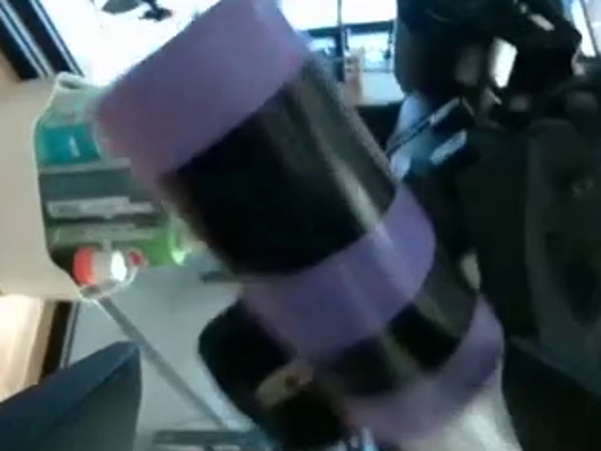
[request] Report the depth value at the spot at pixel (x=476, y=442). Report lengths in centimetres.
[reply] roughly 11.9 centimetres
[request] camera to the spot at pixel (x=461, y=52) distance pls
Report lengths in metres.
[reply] roughly 0.274 metres
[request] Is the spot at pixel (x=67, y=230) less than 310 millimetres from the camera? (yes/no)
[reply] no
